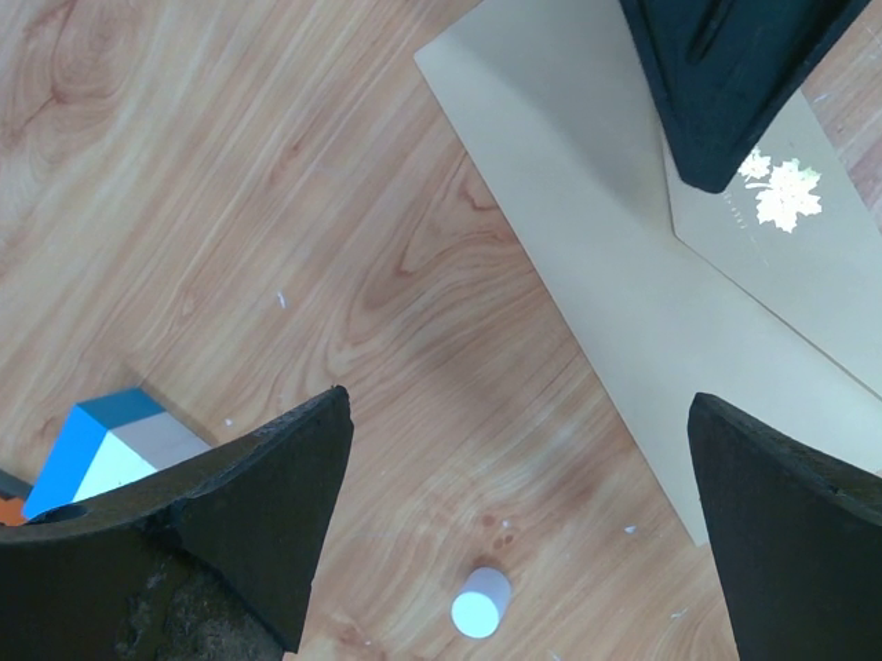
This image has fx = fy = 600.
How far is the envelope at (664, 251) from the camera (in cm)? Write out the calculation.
Physical size ~ 10.9 cm
Edges: (561, 312), (833, 154)
Size in the image = sqrt((833 - 561)**2 + (312 - 154)**2) = 315 px
Distance = focal length * physical size / size in the image = 600 * 10.9 / 315 = 20.8 cm
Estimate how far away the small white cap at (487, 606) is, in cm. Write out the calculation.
Physical size ~ 1.9 cm
Edges: (460, 592), (502, 615)
Size in the image = sqrt((502 - 460)**2 + (615 - 592)**2) = 48 px
Distance = focal length * physical size / size in the image = 600 * 1.9 / 48 = 23.8 cm
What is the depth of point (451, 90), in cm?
22.8
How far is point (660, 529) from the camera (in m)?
0.23
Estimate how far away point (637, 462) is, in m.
0.23
